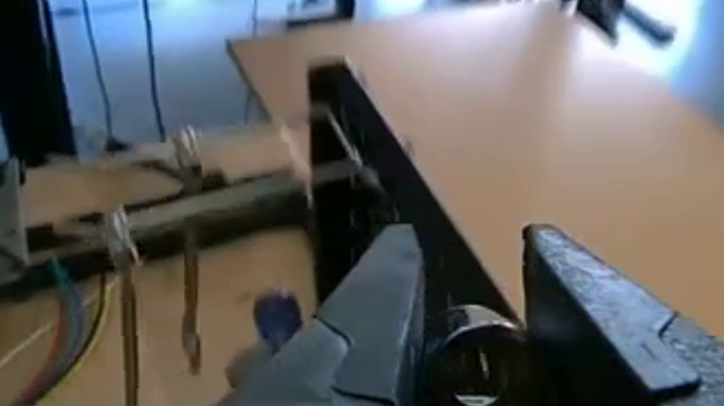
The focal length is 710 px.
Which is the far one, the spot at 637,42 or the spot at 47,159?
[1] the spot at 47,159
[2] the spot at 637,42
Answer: 2
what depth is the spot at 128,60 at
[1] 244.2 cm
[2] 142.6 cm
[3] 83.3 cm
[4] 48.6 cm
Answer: 1
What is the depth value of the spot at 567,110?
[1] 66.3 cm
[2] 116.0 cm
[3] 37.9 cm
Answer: 2
